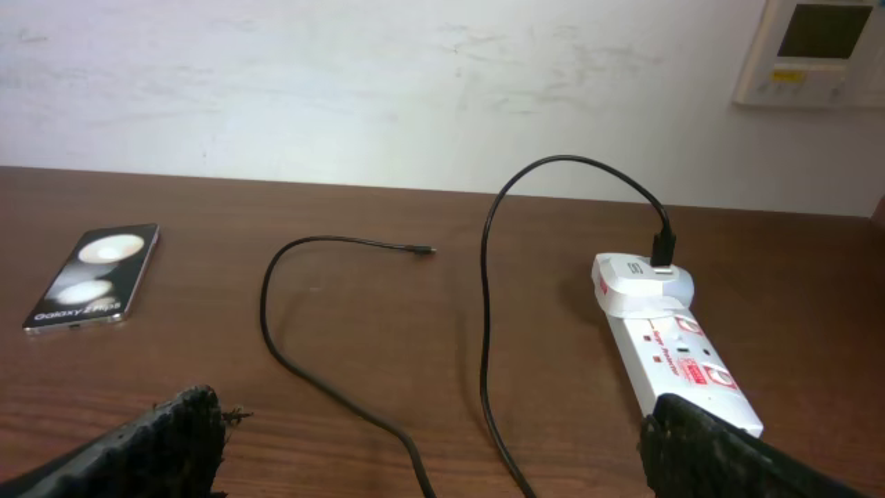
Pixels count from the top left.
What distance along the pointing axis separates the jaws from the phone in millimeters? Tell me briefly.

About 262mm along the axis.

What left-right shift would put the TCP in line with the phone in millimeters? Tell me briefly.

305mm to the left to line up with the phone.

